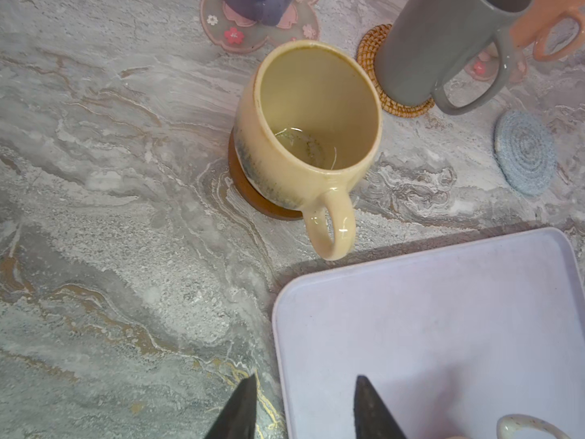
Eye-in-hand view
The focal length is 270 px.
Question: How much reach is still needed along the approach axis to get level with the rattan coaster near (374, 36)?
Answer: 314 mm.

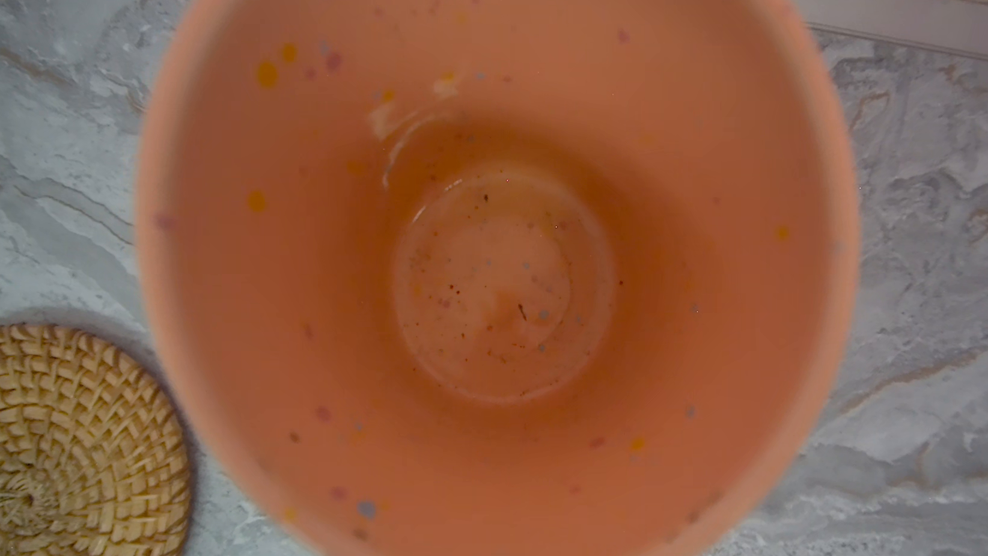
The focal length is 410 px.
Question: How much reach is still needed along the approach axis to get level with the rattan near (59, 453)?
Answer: 41 mm.

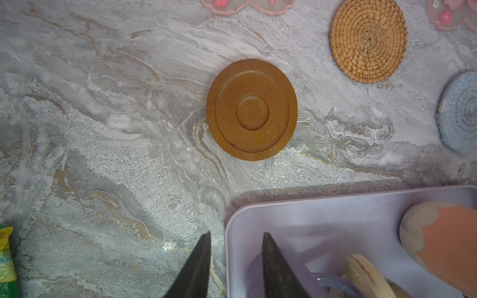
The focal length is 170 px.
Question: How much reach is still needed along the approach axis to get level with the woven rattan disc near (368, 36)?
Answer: 188 mm.

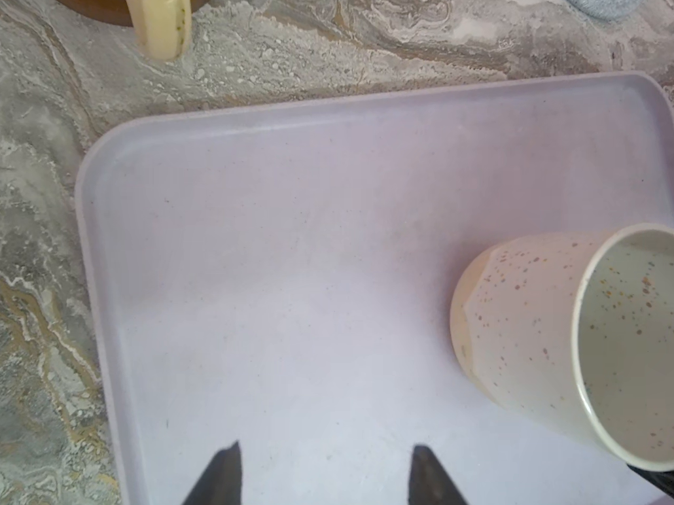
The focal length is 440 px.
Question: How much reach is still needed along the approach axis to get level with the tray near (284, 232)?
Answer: 137 mm.

